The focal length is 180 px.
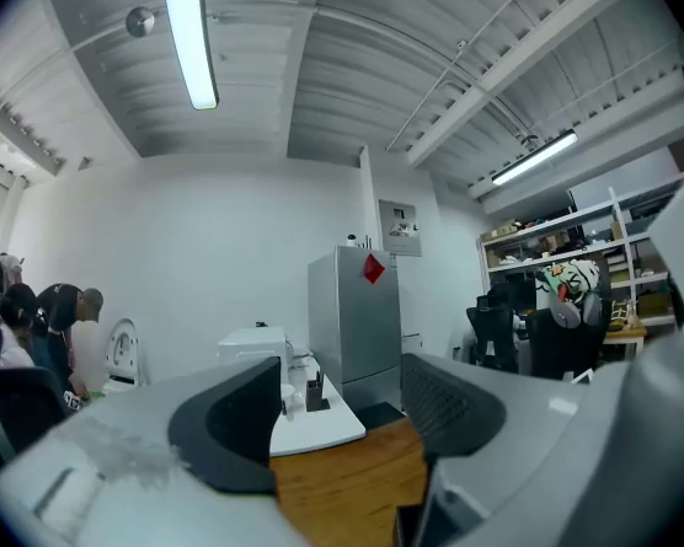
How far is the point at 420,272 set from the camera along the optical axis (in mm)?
1744

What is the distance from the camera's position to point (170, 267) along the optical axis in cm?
121.7

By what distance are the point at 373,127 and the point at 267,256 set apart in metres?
1.637

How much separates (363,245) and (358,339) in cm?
90.0

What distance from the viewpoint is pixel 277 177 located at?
5.292 ft

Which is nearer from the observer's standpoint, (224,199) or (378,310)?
(378,310)

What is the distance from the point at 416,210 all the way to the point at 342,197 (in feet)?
2.615

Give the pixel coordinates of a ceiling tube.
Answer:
(191, 23)

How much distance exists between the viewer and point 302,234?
1.617 meters

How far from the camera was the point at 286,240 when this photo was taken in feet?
5.130

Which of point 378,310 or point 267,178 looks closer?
point 378,310

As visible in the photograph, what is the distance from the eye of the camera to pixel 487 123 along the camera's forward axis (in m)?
1.319

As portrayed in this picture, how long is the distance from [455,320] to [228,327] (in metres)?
2.458

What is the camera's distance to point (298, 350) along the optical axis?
4.491 ft

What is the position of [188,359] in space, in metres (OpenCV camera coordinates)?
(-1.238, 0.720, 1.183)

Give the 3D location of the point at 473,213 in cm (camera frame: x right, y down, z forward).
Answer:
(211.6, -94.9, 255.4)

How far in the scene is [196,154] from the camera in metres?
1.371

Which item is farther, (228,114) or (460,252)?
(460,252)
